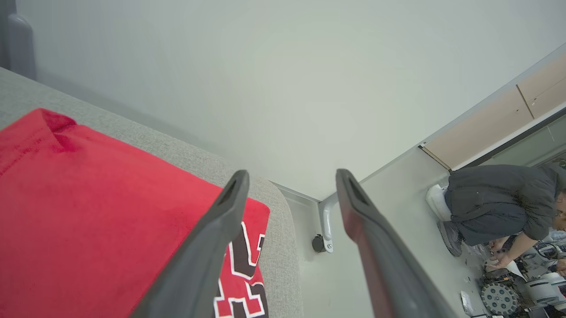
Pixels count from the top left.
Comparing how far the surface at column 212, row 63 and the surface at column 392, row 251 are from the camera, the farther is the surface at column 212, row 63.
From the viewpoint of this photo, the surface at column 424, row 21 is 16.7 in away.
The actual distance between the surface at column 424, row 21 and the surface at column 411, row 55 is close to 2.7 in.
